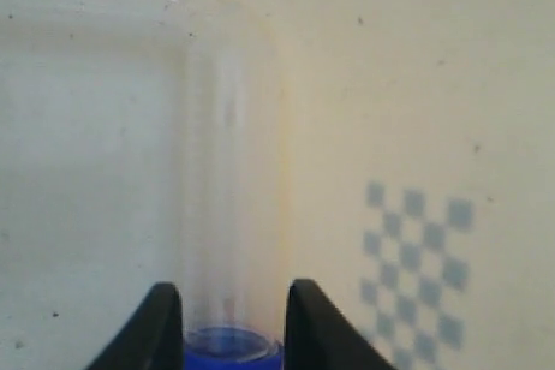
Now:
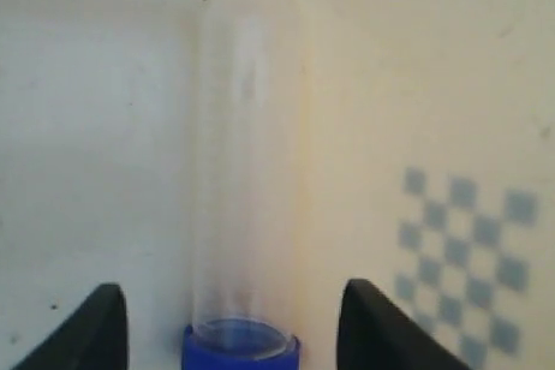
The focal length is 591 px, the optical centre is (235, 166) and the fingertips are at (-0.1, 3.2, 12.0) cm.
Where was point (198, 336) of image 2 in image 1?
[188, 344]
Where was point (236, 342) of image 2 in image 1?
[223, 348]
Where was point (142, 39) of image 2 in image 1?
[133, 71]
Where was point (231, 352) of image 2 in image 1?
[220, 356]
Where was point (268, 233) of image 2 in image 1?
[251, 246]
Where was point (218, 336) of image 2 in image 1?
[208, 343]
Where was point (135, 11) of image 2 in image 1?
[127, 47]
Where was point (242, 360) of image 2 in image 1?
[229, 364]
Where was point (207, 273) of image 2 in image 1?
[196, 284]
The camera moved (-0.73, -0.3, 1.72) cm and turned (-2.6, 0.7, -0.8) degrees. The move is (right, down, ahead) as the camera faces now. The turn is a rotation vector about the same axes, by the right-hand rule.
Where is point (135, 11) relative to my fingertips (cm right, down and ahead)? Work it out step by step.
Same point in image 1: (127, 47)
Lens distortion: small
With the camera's turn undone = (127, 47) rotated by (2.6, -0.7, 0.8) degrees = (120, 17)
Parallax in x = 120 - 135 = -15 px
Pixels from centre = 120 - 235 = -115 px
Depth = (focal length × move right - pixels from centre × move ahead) / parallax = (591 × (-0.73) - (-115) × 1.72) / (-15) = (-431.43 - (-197.8)) / (-15) = -233.63 / (-15) = 15.6 cm
Right of the camera = (x - centre x) × depth / focal length = (135 - 235) × 15.6 / 591 = -2.6 cm
Down from the camera = (y - centre y) × depth / focal length = (11 - 166) × 15.6 / 591 = -4.1 cm
From the fingertips = (right, down, depth) - fingertips = (-2.6, -4.1, 15.6) - (-0.1, 3.2, 12.0) = (-2.5, -7.3, 3.6) cm
If I closed now, would that point be between the fingertips? no
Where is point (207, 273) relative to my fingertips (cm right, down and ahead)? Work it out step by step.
Same point in image 1: (196, 284)
Lens distortion: small
With the camera's turn undone = (196, 284) rotated by (2.6, -0.7, 0.8) degrees = (188, 256)
Parallax in x = 188 - 207 = -19 px
Pixels from centre = 188 - 235 = -47 px
Depth = (focal length × move right - pixels from centre × move ahead) / parallax = (591 × (-0.73) - (-47) × 1.72) / (-19) = (-431.43 - (-80.84)) / (-19) = -350.59 / (-19) = 18.5 cm
Right of the camera = (x - centre x) × depth / focal length = (207 - 235) × 18.5 / 591 = -0.9 cm
Down from the camera = (y - centre y) × depth / focal length = (273 - 166) × 18.5 / 591 = 3.3 cm
From the fingertips = (right, down, depth) - fingertips = (-0.9, 3.3, 18.5) - (-0.1, 3.2, 12.0) = (-0.8, 0.1, 6.5) cm
If I closed now, would that point be between the fingertips? no
